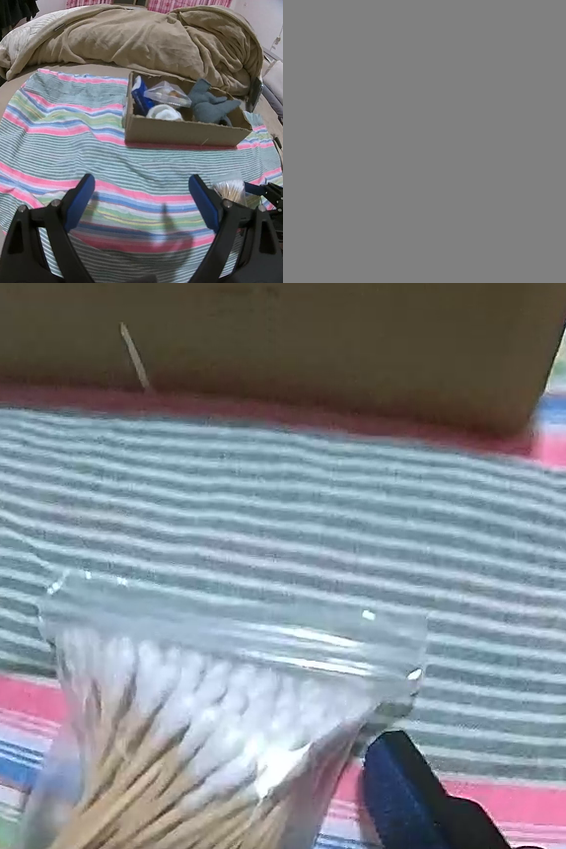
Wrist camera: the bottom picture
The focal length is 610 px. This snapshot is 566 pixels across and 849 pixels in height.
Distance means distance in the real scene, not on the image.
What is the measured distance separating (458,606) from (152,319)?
0.336ft

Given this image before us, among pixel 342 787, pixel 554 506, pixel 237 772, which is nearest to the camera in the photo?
pixel 237 772

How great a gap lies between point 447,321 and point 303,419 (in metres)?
0.049

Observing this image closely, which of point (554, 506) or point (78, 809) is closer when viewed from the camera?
point (78, 809)

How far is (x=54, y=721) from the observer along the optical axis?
13.7 centimetres

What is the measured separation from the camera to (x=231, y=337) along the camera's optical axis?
0.479 feet

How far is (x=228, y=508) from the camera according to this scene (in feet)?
0.492

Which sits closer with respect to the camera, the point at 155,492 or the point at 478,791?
the point at 478,791

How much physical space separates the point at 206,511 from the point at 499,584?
0.074 metres

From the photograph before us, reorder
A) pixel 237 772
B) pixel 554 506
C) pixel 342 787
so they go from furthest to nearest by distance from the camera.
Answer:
pixel 554 506
pixel 342 787
pixel 237 772

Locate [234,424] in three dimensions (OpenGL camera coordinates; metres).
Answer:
(-0.013, 0.038, -0.161)

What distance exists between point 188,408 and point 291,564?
56 millimetres

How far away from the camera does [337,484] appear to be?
15.2 cm

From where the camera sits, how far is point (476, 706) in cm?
13.1

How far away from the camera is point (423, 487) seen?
5.93 inches

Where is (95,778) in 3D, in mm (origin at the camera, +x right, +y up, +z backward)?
(-36, -42, -109)

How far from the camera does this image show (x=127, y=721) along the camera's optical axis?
0.370 ft

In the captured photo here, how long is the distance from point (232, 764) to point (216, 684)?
0.016 metres

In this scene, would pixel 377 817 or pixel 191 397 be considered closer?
pixel 377 817

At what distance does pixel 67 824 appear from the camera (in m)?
0.107

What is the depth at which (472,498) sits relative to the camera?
149 mm

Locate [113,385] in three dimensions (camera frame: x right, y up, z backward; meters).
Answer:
(-0.049, 0.054, -0.170)

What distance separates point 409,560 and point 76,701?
82 mm
